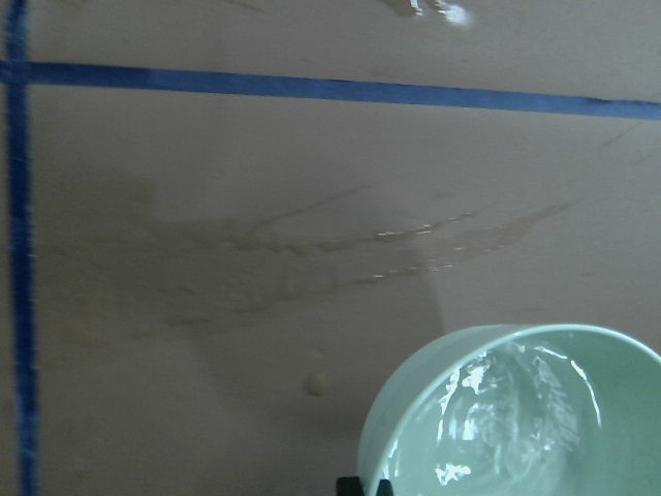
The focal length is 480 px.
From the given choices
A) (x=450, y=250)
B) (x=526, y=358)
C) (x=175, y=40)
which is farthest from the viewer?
(x=450, y=250)

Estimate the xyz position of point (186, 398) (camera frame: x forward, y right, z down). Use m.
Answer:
(0.233, -0.070, 0.072)

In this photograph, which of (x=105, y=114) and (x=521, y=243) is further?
(x=521, y=243)

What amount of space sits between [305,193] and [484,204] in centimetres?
9.6

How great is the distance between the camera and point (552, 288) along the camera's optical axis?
0.263 meters

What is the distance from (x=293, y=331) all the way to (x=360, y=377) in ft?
0.140

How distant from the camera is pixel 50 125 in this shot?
0.724 feet

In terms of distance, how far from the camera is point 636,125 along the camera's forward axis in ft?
0.881

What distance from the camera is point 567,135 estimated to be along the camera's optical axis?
0.262m

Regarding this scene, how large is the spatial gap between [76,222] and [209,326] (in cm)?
7.8

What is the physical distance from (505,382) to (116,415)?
0.593 feet

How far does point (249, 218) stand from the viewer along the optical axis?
236 millimetres

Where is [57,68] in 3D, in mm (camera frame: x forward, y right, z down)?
(220, -126, -84)

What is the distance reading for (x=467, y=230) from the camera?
254 millimetres

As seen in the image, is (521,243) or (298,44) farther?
(521,243)

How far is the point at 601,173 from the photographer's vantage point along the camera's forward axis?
0.872 ft

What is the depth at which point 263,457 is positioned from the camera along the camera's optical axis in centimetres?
24.0

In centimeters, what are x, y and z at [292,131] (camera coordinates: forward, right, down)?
(23.8, -1.9, -5.9)

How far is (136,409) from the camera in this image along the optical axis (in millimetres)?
230

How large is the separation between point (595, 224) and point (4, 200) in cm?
29.9

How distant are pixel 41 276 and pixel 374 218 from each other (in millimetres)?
160

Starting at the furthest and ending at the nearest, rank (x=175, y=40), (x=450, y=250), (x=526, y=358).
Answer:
(x=450, y=250) > (x=175, y=40) > (x=526, y=358)

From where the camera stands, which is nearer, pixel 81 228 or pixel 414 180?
pixel 81 228
